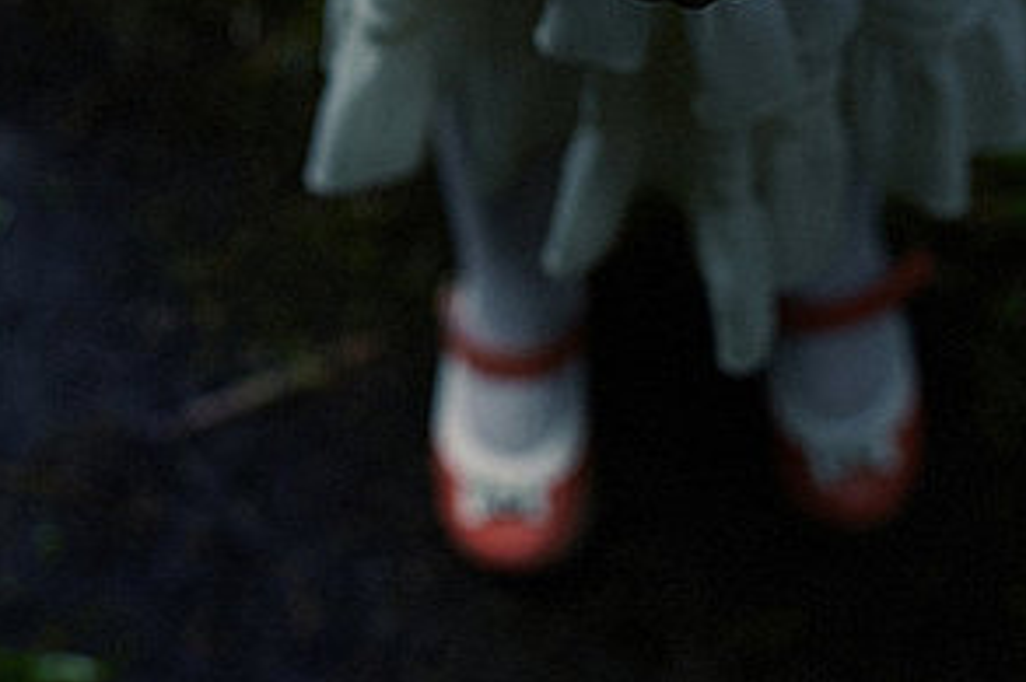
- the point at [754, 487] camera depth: 1408 mm
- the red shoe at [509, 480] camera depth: 1359 mm
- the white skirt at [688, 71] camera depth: 1117 mm
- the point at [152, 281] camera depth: 1465 mm
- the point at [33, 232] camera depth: 1476 mm
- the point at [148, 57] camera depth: 1529 mm
